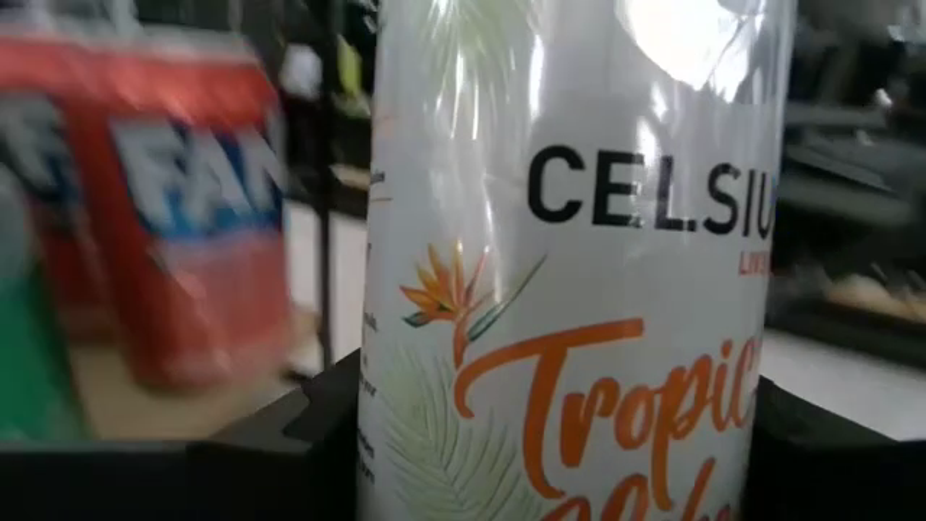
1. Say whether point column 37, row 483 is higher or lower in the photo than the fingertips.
lower
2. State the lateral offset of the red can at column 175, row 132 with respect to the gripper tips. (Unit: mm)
left 97
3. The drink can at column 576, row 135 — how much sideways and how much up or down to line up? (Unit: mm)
right 2, up 51
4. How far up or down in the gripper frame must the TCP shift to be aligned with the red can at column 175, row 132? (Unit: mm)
up 45
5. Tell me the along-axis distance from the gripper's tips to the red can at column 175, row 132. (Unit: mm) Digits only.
47
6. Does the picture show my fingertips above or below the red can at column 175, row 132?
below
